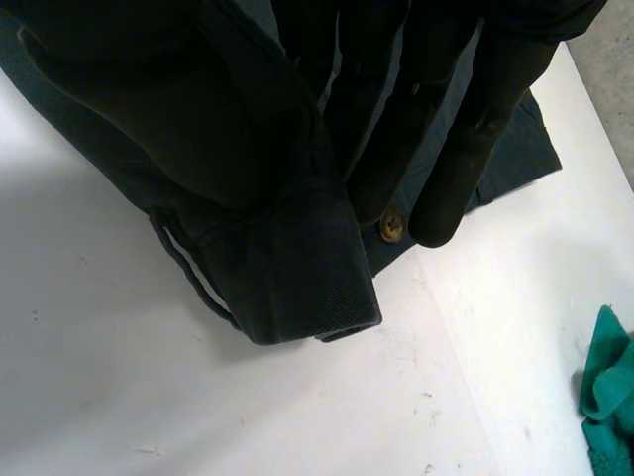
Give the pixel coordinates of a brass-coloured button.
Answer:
[391,227]

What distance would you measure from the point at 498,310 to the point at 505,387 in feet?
0.163

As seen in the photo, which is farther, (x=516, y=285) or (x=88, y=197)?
(x=516, y=285)

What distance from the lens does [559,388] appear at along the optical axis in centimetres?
28.4

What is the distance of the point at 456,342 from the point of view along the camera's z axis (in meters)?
0.232

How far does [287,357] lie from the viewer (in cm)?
16.8

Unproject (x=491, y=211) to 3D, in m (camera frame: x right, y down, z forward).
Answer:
(0.138, -0.018, 0.302)

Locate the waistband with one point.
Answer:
(298, 269)

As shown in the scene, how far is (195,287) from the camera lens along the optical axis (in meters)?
0.151

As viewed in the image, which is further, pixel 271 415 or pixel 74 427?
pixel 271 415

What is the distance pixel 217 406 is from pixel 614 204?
22.24 inches

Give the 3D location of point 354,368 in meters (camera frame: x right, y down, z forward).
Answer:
(0.019, 0.064, 0.186)

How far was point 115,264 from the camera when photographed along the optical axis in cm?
14.1

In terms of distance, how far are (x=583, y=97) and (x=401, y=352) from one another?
57.3 cm

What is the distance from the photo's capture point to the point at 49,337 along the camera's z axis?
0.125 m

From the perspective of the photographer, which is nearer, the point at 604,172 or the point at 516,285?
the point at 516,285

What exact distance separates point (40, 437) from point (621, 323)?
47.7 cm

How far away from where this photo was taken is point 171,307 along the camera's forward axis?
14.8cm

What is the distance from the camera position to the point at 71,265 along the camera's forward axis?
0.439 ft
